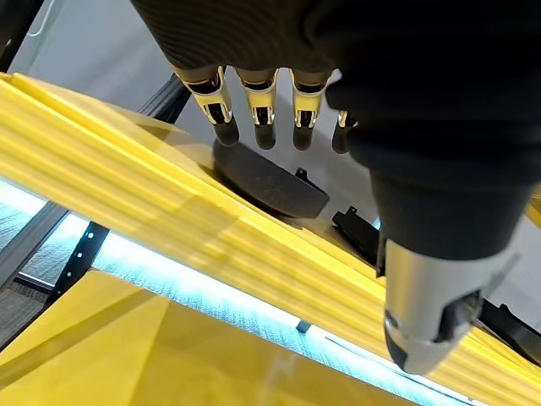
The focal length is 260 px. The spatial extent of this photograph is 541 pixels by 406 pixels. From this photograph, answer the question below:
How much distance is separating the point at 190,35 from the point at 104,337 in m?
0.49

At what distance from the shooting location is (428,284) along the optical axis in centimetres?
6.3

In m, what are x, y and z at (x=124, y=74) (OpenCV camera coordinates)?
(-0.459, -0.427, 0.798)

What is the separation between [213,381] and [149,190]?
451 millimetres

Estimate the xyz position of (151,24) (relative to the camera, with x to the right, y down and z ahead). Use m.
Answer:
(-0.035, -0.053, 0.074)

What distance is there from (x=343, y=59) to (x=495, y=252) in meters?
0.05

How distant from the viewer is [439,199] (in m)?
0.05

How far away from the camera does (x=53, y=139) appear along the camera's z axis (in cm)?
13.5

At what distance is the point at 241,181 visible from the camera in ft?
0.85

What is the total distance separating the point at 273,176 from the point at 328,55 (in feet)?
0.68

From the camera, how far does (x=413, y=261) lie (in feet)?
0.21

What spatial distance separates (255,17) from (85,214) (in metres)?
0.14

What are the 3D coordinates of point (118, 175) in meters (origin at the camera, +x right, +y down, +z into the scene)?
(-0.087, -0.022, 0.145)

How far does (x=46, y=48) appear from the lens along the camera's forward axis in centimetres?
71.2

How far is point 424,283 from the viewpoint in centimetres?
6.4

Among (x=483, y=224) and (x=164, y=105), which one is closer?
(x=483, y=224)

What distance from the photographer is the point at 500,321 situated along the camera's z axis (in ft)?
1.55

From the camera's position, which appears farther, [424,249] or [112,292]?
[112,292]

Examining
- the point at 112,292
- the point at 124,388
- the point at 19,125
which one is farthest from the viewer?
the point at 112,292

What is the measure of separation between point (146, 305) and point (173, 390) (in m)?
0.18

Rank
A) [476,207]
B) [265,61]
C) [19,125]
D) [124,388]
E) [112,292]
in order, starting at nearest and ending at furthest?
[476,207], [265,61], [19,125], [124,388], [112,292]

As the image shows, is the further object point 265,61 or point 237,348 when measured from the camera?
point 237,348

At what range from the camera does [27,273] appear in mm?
667
